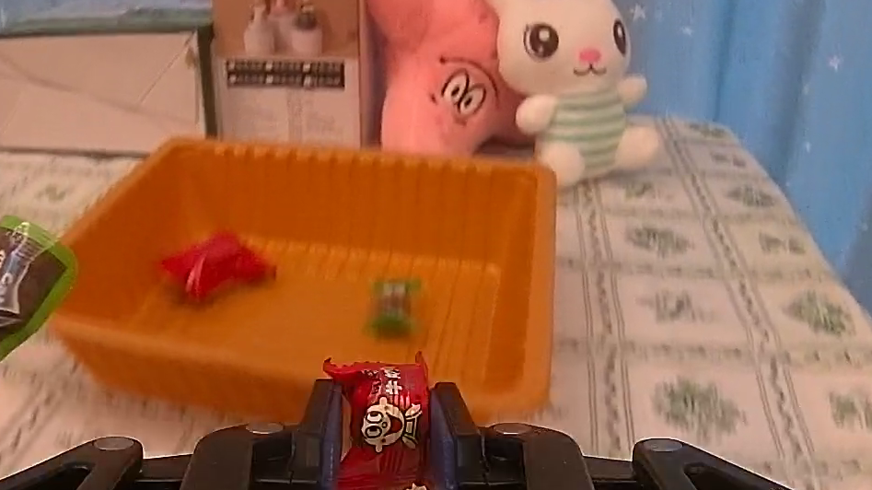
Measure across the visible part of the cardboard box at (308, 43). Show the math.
Actual size ≈ 14.4 cm
Edge pixels: (213, 46), (373, 42)
Apparent size = sqrt((373 - 213)^2 + (46 - 42)^2) = 160 px
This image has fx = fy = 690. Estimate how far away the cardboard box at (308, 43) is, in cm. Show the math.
Distance from the camera = focal length * actual size / apparent size = 690 * 14.4 / 160 = 62.1 cm
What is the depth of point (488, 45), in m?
0.569
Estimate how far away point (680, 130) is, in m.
0.683
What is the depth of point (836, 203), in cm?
73.2
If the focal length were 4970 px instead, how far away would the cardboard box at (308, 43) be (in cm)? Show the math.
Distance from the camera = focal length * actual size / apparent size = 4970 * 14.4 / 160 = 447.3 cm
